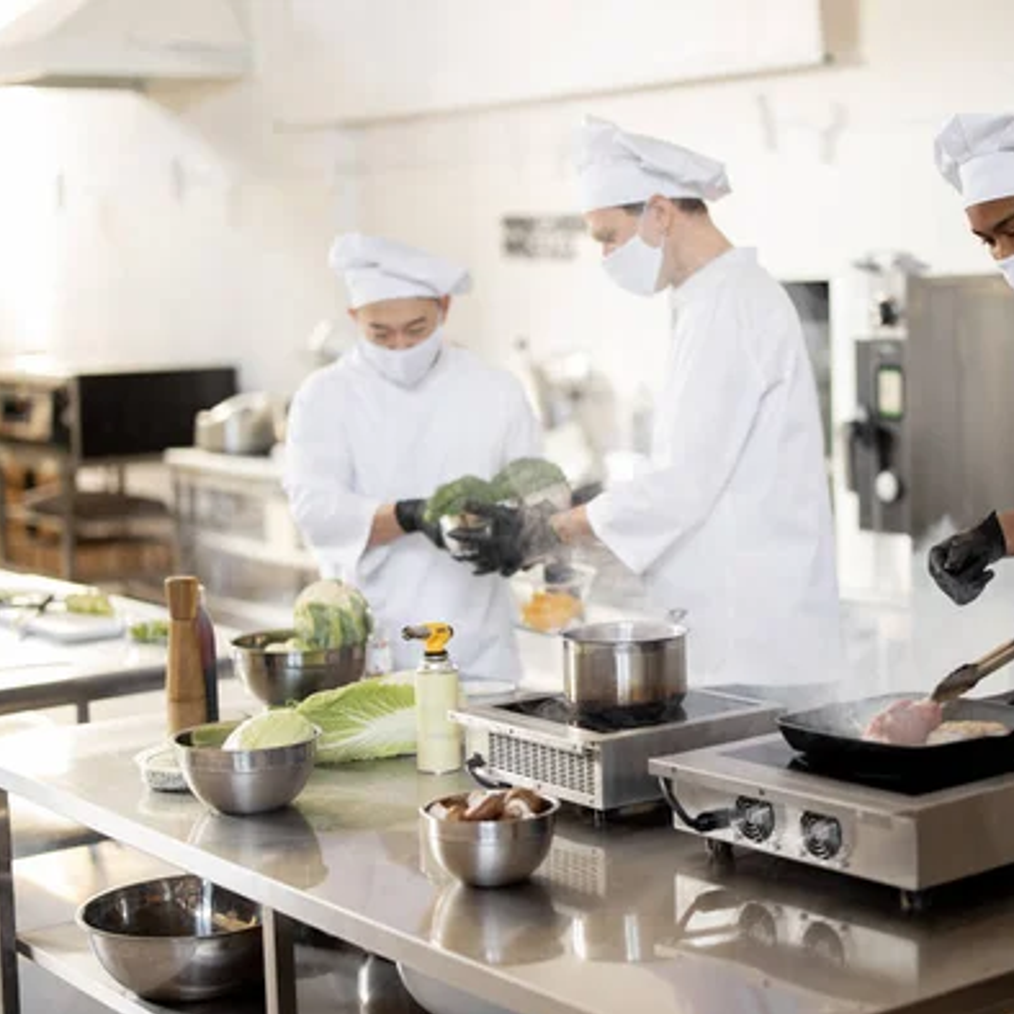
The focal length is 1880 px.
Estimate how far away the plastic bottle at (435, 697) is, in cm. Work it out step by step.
Edge pixels: (428, 622), (443, 774)
Actual span ≈ 21.5 cm
Span in pixels = √((443 − 428)² + (774 − 622)²) = 153 px
Depth = focal length × actual span ÷ span in pixels = 1880 × 21.5 ÷ 153 = 264.2 cm
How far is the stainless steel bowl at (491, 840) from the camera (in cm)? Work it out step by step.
Edge pixels: (425, 838), (553, 838)
Actual span ≈ 14.3 cm
Span in pixels = 553 − 425 = 128 px
Depth = focal length × actual span ÷ span in pixels = 1880 × 14.3 ÷ 128 = 210.0 cm
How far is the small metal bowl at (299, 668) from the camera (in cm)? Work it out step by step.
Edge pixels: (234, 667), (366, 650)
Actual span ≈ 21.3 cm
Span in pixels = √((366 − 234)² + (667 − 650)²) = 133 px
Depth = focal length × actual span ÷ span in pixels = 1880 × 21.3 ÷ 133 = 301.1 cm
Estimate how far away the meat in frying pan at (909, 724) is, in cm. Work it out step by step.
Edge pixels: (869, 724), (940, 723)
Actual span ≈ 8.0 cm
Span in pixels = √((940 − 869)² + (724 − 723)²) = 71 px
Depth = focal length × actual span ÷ span in pixels = 1880 × 8.0 ÷ 71 = 211.8 cm
